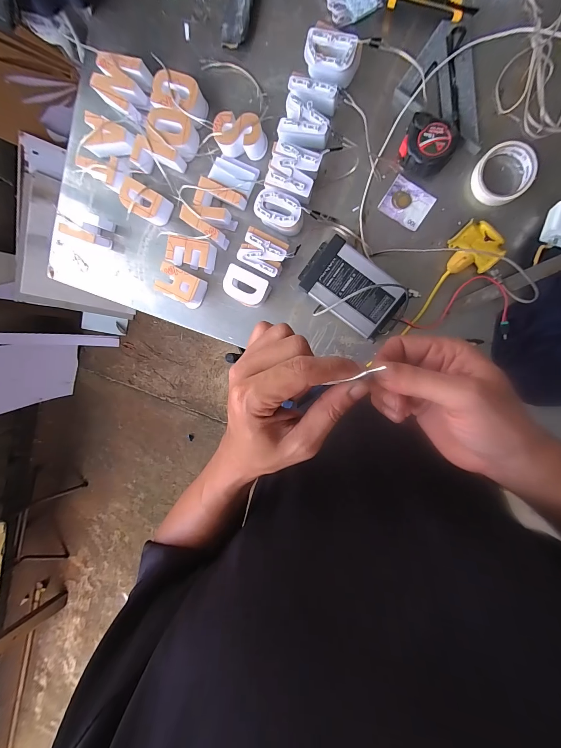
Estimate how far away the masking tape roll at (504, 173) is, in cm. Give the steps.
Edges: (471, 173), (537, 173)
Real size ≈ 11.1 cm
Apparent size = 537 − 471 = 66 px
Focal length ≈ 300 px
Distance = focal length × real size / apparent size = 300 × 11.1 / 66 = 50.5 cm
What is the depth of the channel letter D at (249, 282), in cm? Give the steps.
Edges: (224, 276), (266, 298)
Real size ≈ 9.3 cm
Apparent size = √((266 − 224)² + (298 − 276)²) = 47 px
Distance = focal length × real size / apparent size = 300 × 9.3 / 47 = 59.4 cm
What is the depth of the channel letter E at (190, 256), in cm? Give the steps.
Edges: (165, 248), (216, 258)
Real size ≈ 10.0 cm
Apparent size = √((216 − 165)² + (258 − 248)²) = 52 px
Distance = focal length × real size / apparent size = 300 × 10.0 / 52 = 57.7 cm
